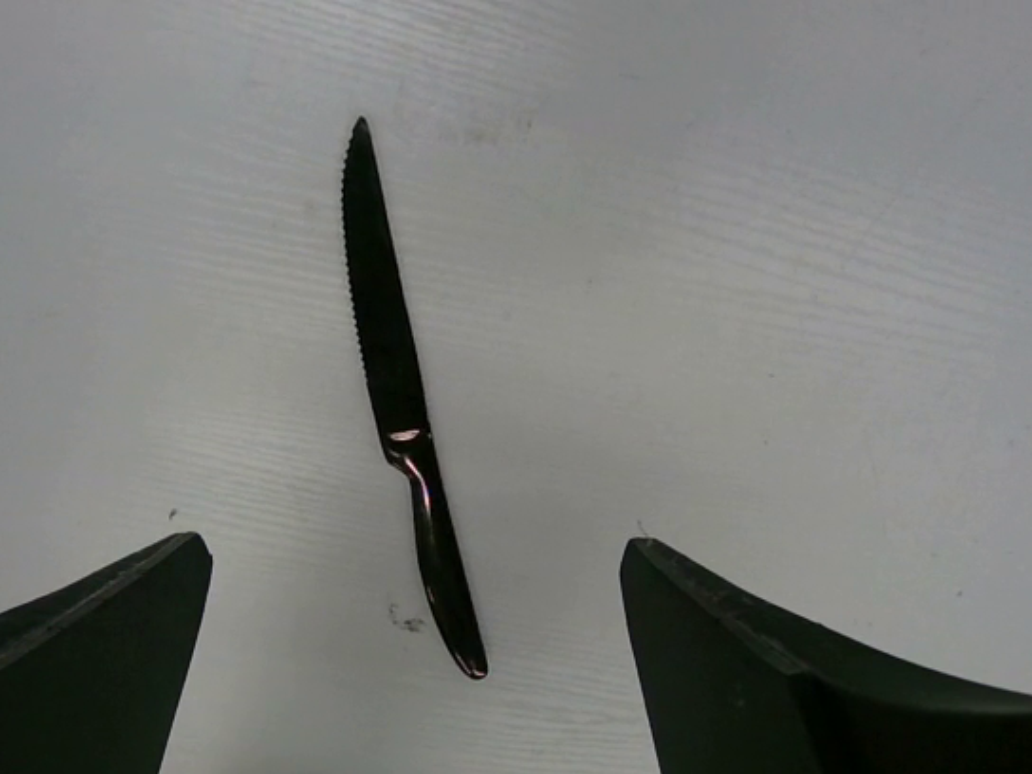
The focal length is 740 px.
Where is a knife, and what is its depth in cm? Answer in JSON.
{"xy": [378, 302], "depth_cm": 25.7}
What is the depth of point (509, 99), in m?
0.238
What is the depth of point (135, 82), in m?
0.232
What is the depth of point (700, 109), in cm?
24.2
